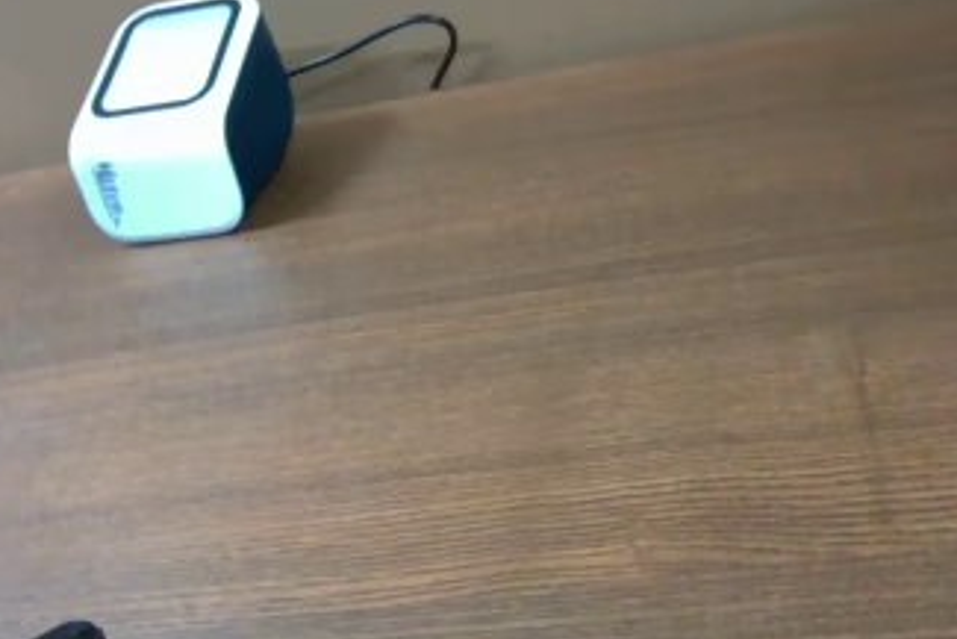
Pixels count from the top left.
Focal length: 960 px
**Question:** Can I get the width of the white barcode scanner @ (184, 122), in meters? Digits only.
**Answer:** 0.11

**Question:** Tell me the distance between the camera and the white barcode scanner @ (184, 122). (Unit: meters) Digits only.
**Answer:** 0.47

